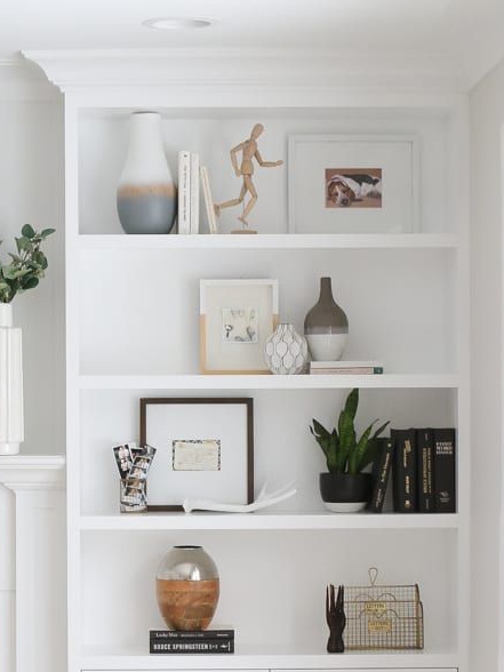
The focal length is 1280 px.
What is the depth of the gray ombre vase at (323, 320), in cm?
382.2
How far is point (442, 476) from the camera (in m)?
3.775
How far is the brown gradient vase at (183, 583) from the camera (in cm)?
379.9
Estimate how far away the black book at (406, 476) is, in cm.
379.9
